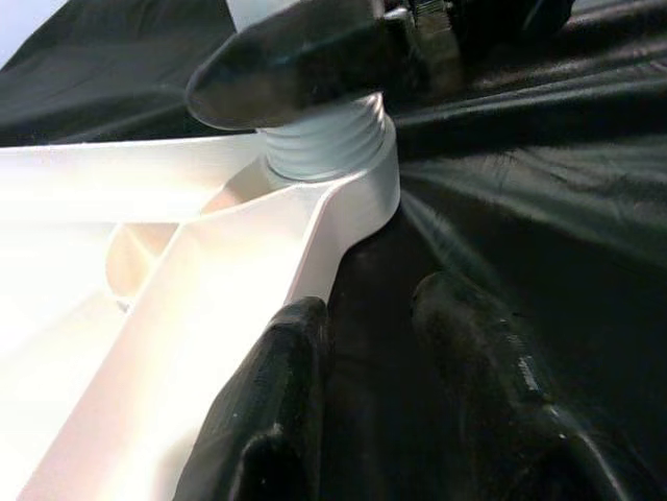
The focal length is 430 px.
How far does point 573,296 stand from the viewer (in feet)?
0.46

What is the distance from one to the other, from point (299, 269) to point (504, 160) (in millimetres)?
108

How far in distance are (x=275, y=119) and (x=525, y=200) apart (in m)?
0.11

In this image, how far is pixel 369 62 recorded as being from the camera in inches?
4.13

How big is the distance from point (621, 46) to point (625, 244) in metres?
0.12

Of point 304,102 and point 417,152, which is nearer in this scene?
point 304,102

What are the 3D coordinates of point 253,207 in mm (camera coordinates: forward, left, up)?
(154, 31, 16)

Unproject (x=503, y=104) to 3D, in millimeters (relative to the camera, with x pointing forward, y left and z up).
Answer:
(199, -79, 70)

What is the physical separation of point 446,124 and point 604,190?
2.94 inches

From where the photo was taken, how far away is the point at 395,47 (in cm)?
10.3

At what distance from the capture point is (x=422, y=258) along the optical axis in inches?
6.52

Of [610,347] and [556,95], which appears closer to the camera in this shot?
[610,347]

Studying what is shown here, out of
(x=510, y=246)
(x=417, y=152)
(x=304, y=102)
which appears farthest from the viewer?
(x=417, y=152)

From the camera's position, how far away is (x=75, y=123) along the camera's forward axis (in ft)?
0.94

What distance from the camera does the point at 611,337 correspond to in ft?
0.42

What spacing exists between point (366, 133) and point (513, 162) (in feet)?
0.26

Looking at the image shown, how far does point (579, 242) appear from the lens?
153mm

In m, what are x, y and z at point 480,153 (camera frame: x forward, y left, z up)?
(0.192, -0.065, 0.044)

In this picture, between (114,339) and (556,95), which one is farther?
(556,95)

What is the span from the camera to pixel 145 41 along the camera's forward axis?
34.6 cm

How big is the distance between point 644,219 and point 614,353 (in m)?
0.06

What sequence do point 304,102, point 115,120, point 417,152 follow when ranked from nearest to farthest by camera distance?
point 304,102 → point 417,152 → point 115,120

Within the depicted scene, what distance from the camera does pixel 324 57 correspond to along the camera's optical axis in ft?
0.34
